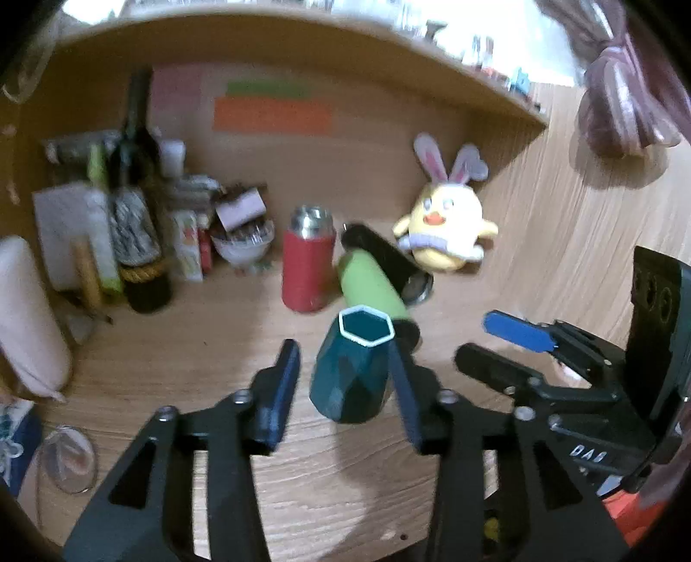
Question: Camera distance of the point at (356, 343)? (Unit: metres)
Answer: The camera is 0.187 m from the point at (356, 343).

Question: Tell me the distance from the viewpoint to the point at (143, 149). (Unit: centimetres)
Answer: Maybe 19.7 cm.

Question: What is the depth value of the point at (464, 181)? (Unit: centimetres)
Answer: The point at (464, 181) sits about 49.1 cm away.

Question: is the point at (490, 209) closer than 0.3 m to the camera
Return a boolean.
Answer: false

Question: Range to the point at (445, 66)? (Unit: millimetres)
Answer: Roughly 227 mm.

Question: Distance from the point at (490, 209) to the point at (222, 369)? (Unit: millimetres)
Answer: roughly 554 mm

